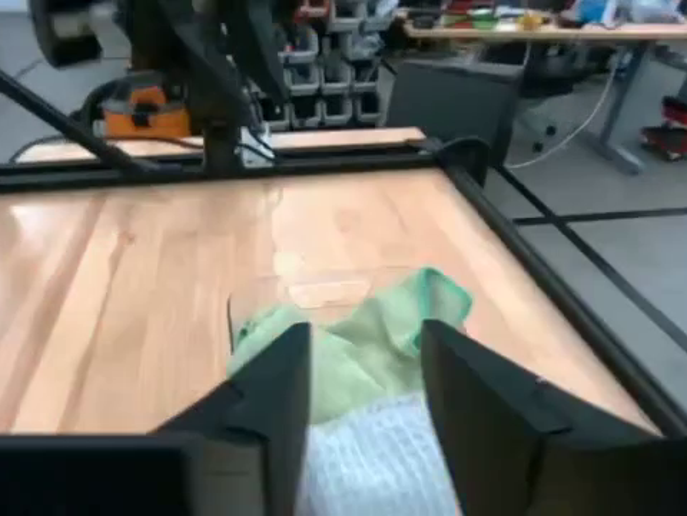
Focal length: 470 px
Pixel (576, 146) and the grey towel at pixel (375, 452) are 3.163 m apart.
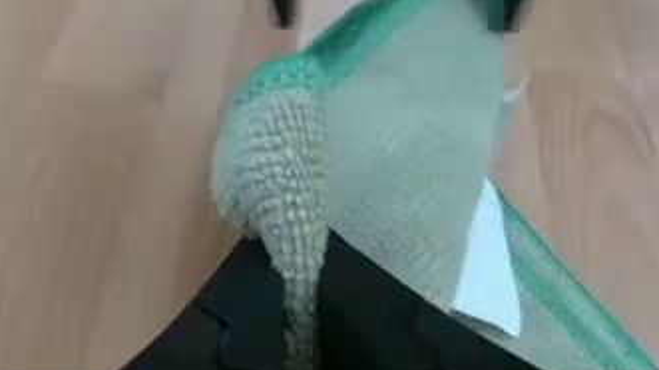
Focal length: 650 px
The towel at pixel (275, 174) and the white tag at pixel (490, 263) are 0.122 m apart.
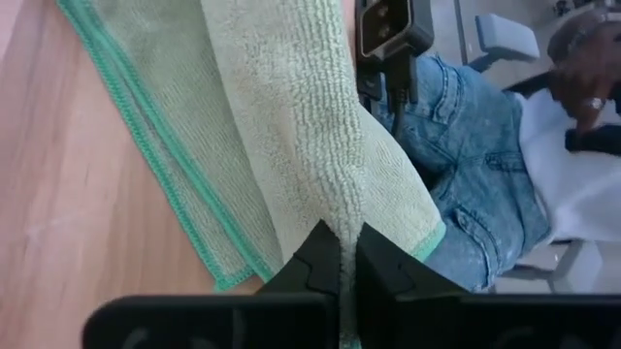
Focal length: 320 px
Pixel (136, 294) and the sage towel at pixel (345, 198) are 0.100 m apart.
